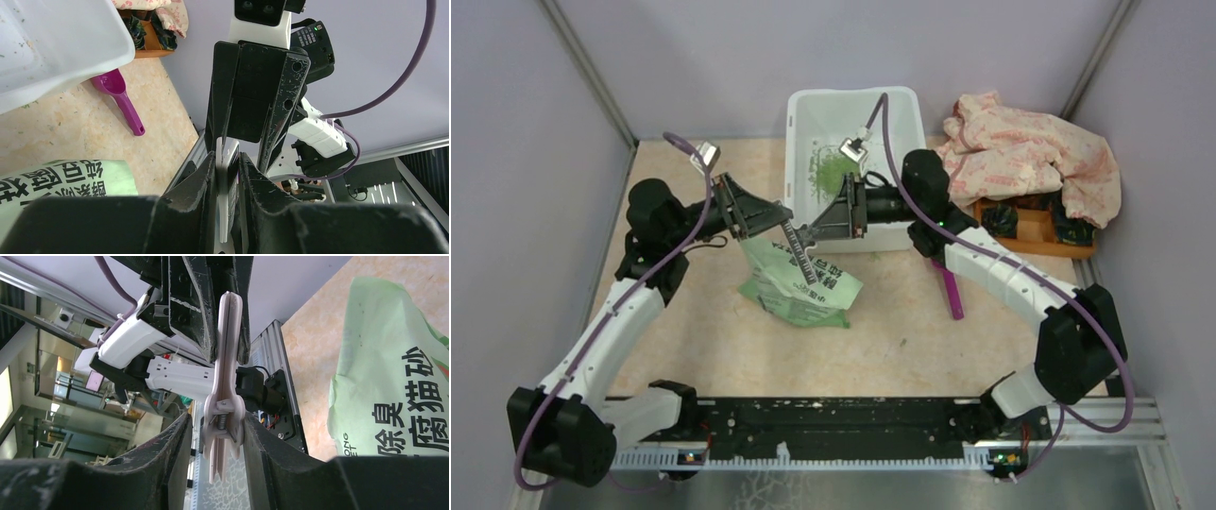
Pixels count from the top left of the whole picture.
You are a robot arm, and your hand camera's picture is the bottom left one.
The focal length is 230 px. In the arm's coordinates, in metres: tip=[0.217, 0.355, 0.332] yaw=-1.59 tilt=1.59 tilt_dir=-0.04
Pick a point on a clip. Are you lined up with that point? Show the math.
Clip: pixel (225, 362)
Where the gripper would land if lowered straight down: (428, 497)
Offset right in the image ≈ 0.033 m (measured parallel to the ground, though from here the point appears left of the landing spot)
Offset up in the image ≈ 0.011 m
Image right, in the arm's axes = (cos(yaw), sin(yaw)) = (cos(-1.59), sin(-1.59)) = (-0.019, -1.000)
Image up, in the arm's axes = (-sin(yaw), cos(yaw)) = (1.000, -0.019)
Move = offset right × image right + offset up × image up = 0.033 × (-0.019, -1.000) + 0.011 × (1.000, -0.019) = (0.010, -0.033) m
Goal = tip + move = (0.217, 0.355) + (0.010, -0.033) = (0.227, 0.322) m
Length of the move = √(0.010² + (-0.033)²) = 0.034 m
Lined up (within 0.02 m)? 0.034 ≥ 0.02, so no
